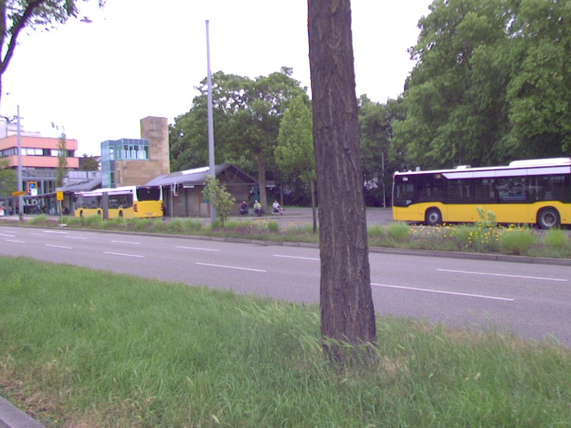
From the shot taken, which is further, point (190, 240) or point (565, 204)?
point (190, 240)

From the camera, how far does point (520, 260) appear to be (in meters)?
13.8

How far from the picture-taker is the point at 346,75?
158 inches

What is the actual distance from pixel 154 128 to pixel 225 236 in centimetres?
4316

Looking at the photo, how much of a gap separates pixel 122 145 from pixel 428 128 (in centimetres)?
4168

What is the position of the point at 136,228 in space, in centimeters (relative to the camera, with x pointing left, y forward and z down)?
(872, 3134, 79)

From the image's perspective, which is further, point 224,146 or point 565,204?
point 224,146

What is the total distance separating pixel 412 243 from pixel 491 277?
5.97 metres

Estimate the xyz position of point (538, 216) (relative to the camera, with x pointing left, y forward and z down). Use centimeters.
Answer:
(-1118, 2223, 12)

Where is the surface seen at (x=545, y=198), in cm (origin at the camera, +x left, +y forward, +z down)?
(-1136, 2197, -63)

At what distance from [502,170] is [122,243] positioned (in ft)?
59.0

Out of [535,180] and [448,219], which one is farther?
[448,219]

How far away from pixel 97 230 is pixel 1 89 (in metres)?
25.5

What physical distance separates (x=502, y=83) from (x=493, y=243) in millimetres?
15753

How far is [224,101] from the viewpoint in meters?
45.7

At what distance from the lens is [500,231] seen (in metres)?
14.8

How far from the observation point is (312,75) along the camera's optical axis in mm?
4177

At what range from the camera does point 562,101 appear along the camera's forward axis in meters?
23.6

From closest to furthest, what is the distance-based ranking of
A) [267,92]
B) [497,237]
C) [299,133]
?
[497,237] → [299,133] → [267,92]

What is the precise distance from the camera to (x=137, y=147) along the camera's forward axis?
62.9 m

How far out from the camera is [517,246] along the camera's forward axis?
14.2 m

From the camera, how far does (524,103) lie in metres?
23.5

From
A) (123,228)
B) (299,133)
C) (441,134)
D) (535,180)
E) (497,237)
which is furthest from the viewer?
(123,228)
